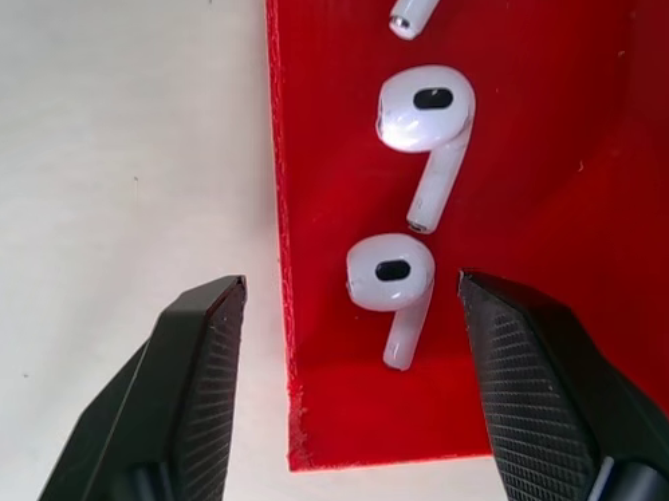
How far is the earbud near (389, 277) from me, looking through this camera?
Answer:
112mm.
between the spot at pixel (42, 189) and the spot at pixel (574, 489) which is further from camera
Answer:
The spot at pixel (42, 189).
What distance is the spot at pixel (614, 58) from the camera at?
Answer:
112mm.
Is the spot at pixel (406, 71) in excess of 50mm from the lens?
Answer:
Yes.
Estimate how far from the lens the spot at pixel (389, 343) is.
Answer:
122mm.
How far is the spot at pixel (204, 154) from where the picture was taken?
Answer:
116mm.
